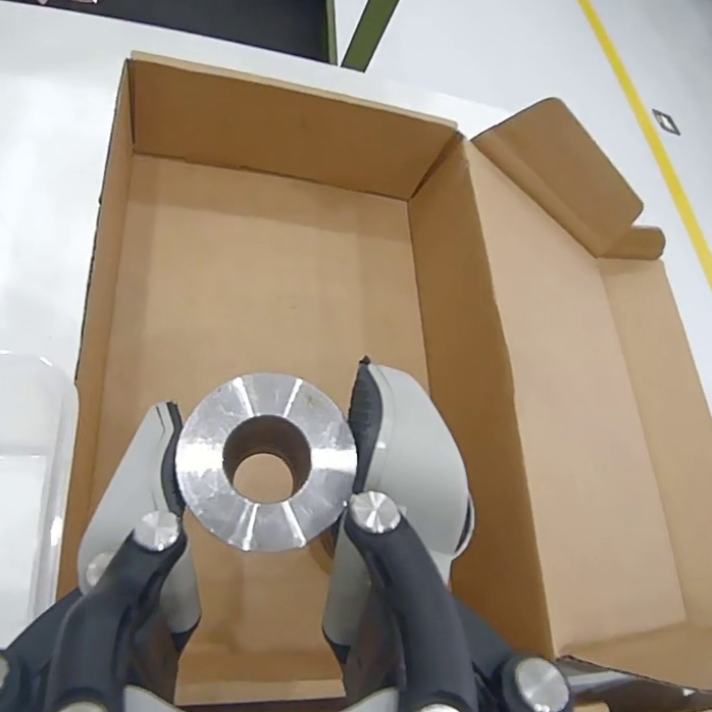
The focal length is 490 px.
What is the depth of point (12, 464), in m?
0.248
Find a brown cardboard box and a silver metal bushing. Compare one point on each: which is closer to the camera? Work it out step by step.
Brown cardboard box: pixel (274, 224), depth ≈ 33.3 cm
Silver metal bushing: pixel (280, 415), depth ≈ 11.2 cm
Depths: 11.2 < 33.3
Answer: silver metal bushing
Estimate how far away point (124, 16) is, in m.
0.641
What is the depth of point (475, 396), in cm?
27.9
